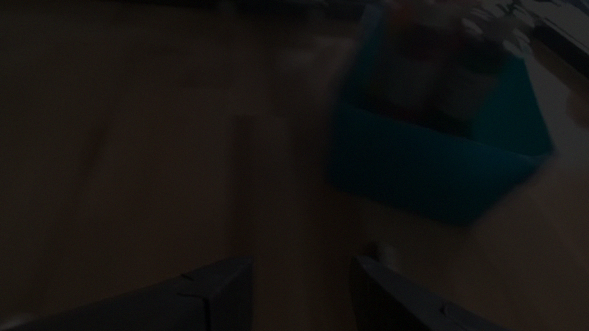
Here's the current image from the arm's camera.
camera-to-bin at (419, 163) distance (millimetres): 221
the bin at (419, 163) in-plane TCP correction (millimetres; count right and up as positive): [78, 2]
